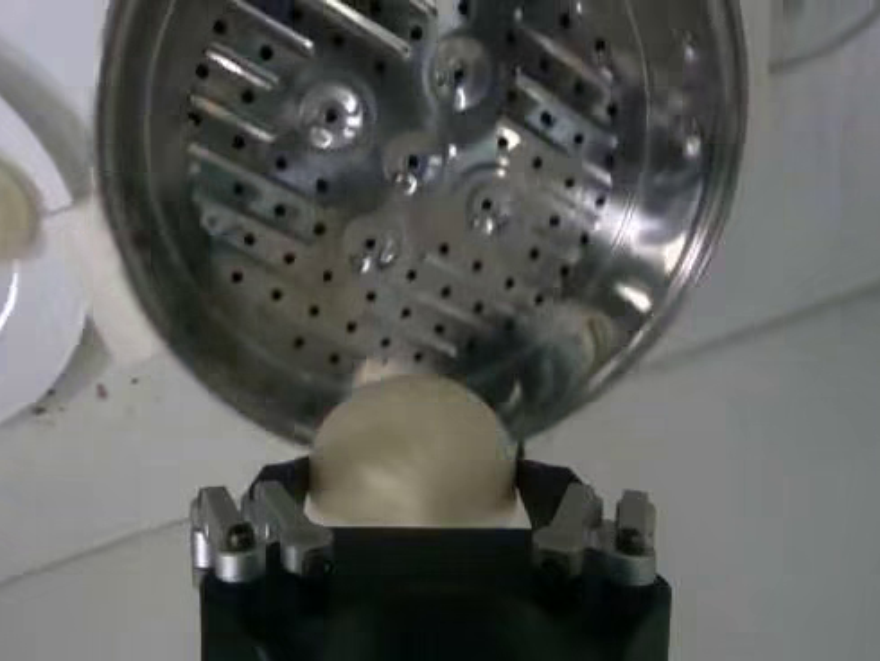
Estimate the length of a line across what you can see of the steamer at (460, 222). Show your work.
Actual span ~ 29.4 cm
Edge pixels: (108, 222), (724, 222)
Apparent span = 724 - 108 = 616 px
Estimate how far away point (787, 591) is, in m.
0.362
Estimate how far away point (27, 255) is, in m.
0.444
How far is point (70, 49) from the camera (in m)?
0.404
